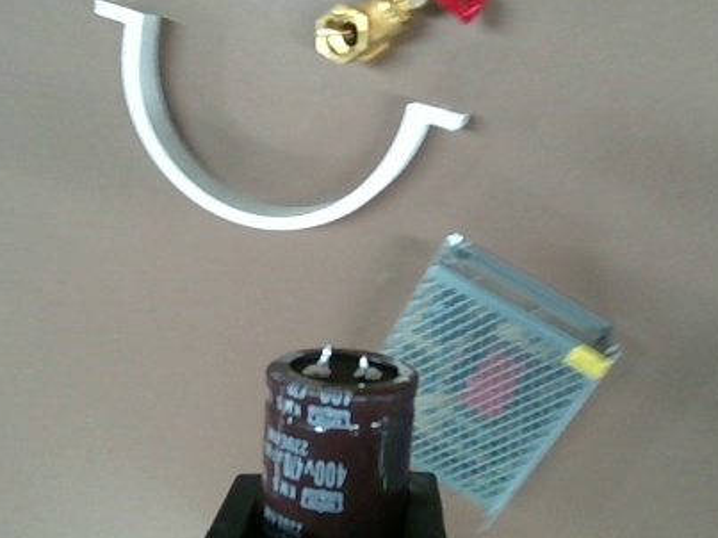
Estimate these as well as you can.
How far does the surface at (x=259, y=358) lie from the point of view of this shot, in cm?
42.8 cm.
Estimate depth: the surface at (x=542, y=385). [cm]
34.5 cm.
Tell which is farther away: the surface at (x=271, y=451) or the surface at (x=709, y=316).
The surface at (x=709, y=316).
Can you tell if the surface at (x=221, y=385) is more than 100 cm away from the camera? True or false?
False.
